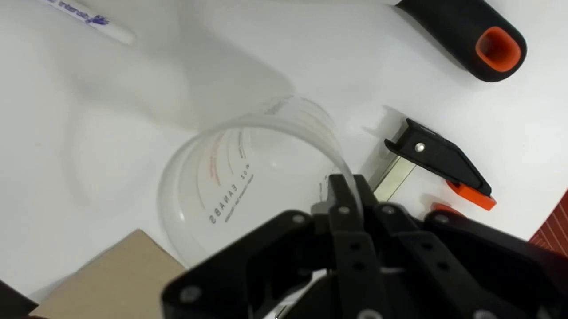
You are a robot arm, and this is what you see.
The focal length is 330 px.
Do you have the pen in sight? Answer yes or no. yes
